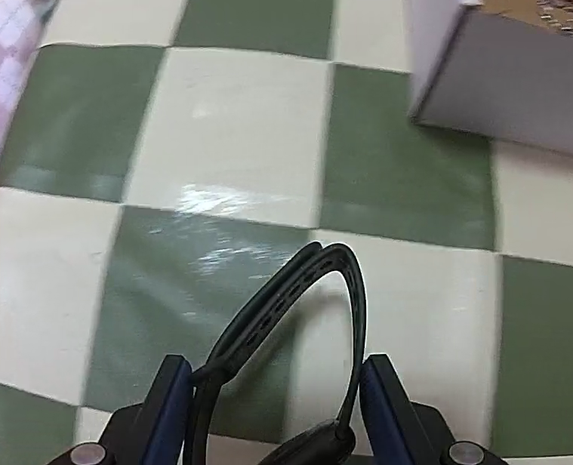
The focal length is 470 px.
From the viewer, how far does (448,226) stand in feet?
0.565

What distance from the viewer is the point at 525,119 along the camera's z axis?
0.551 feet

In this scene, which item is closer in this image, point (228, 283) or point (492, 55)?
point (492, 55)

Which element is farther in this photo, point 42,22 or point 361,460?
point 42,22

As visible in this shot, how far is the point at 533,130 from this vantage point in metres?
0.174

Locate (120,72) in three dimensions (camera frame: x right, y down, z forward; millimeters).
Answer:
(-75, -73, 192)

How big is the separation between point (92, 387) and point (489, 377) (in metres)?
0.146

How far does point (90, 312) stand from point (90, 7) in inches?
6.18

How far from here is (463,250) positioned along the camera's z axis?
6.67 inches

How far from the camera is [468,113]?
173mm

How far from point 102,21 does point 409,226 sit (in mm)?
175

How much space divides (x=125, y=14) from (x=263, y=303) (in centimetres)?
16.7

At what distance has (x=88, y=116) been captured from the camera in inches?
7.25

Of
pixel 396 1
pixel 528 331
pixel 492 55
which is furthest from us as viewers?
pixel 396 1

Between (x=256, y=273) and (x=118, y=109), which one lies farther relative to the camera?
(x=118, y=109)

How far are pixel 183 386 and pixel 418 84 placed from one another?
0.481ft

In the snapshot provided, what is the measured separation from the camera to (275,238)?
6.67 inches

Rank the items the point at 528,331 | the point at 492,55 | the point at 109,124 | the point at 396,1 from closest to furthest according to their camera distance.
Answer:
1. the point at 492,55
2. the point at 528,331
3. the point at 109,124
4. the point at 396,1

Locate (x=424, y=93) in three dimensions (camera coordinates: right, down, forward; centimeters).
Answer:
(5.3, -5.4, 16.8)

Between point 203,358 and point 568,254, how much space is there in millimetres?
153

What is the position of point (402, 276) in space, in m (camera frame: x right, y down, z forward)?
(0.043, 0.016, 0.166)

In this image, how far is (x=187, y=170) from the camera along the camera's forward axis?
177 mm

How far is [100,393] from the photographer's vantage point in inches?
5.90
